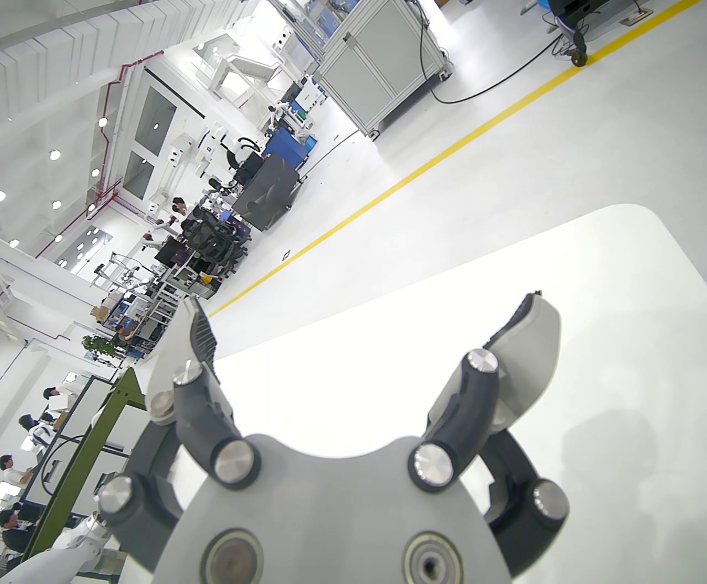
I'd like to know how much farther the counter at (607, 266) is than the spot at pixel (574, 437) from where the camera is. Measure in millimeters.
34

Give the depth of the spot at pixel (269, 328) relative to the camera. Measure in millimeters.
2064

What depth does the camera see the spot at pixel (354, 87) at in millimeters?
2096

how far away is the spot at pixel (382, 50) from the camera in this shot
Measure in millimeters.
1902

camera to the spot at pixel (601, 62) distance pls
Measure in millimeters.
1080

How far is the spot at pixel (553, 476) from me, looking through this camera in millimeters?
157

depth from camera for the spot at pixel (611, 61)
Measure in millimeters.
1036

